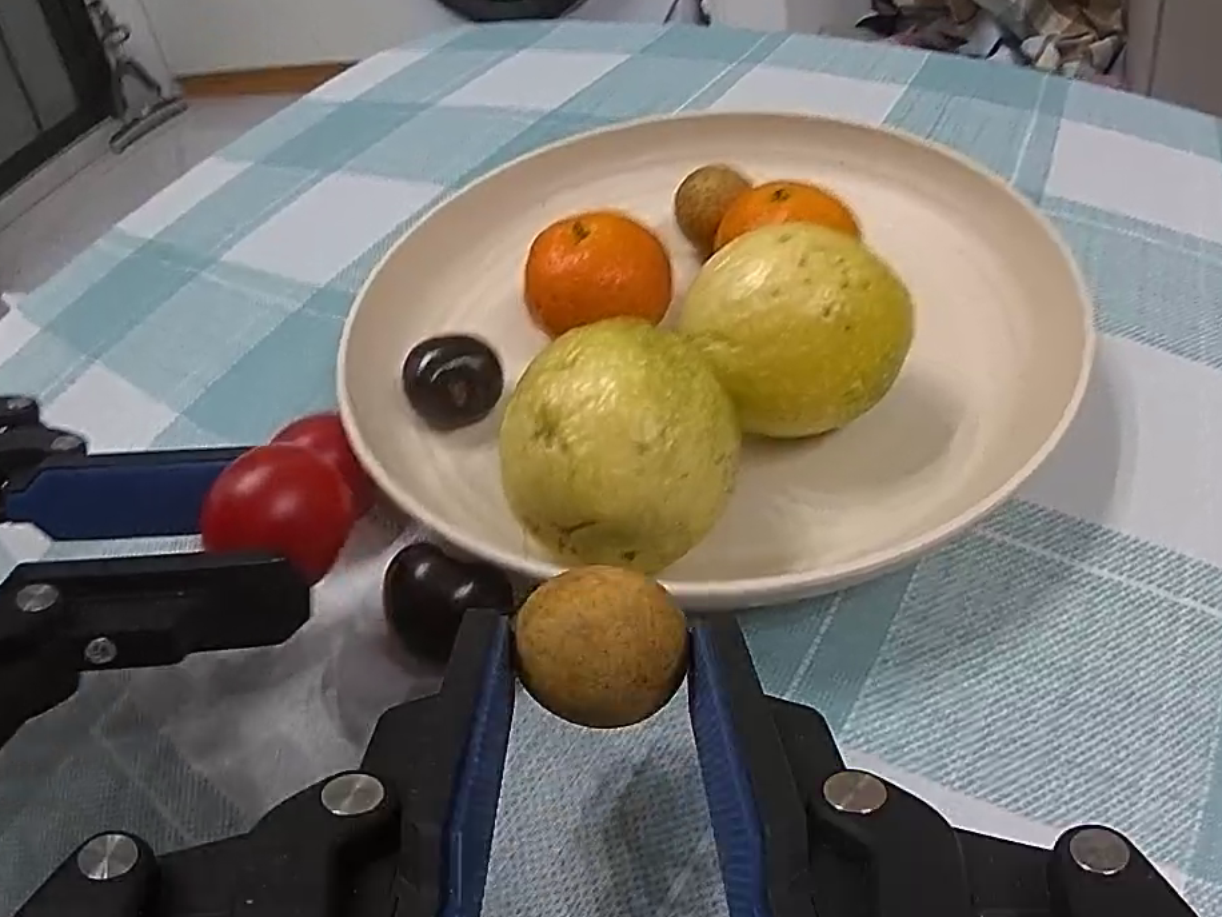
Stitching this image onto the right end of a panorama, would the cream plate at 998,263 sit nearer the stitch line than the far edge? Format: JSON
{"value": "no"}
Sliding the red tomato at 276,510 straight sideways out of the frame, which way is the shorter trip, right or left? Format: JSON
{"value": "left"}
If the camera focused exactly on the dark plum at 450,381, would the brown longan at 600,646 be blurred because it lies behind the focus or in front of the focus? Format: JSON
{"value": "in front of the focus"}
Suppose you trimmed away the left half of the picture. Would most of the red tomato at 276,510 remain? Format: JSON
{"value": "no"}
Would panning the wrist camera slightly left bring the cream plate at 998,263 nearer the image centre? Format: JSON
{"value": "no"}
